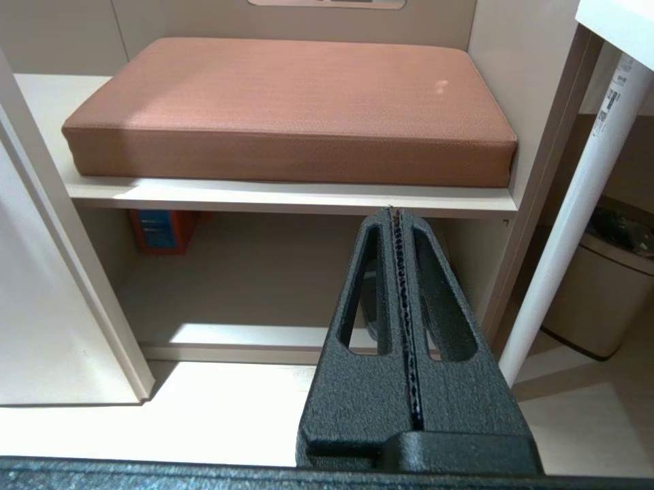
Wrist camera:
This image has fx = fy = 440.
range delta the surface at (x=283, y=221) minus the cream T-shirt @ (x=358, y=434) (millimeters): not in view
bin position in the image: (x=601, y=299)
camera range to the surface at (x=590, y=62) (millimeters): 508
camera range to the surface at (x=539, y=273) (millimeters): 643
